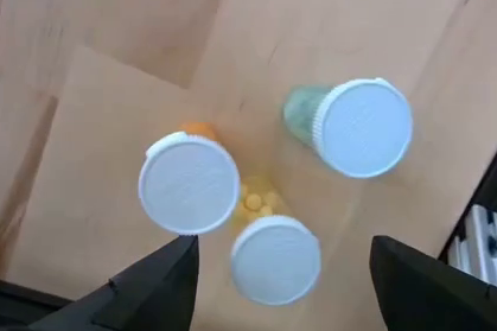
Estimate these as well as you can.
Give your best guess for how wide the white cap near column 276, row 249 is. Looks like 1.1 inches.
So how far away from us is the white cap near column 276, row 249 in this picture? The white cap near column 276, row 249 sits about 4.8 inches away.
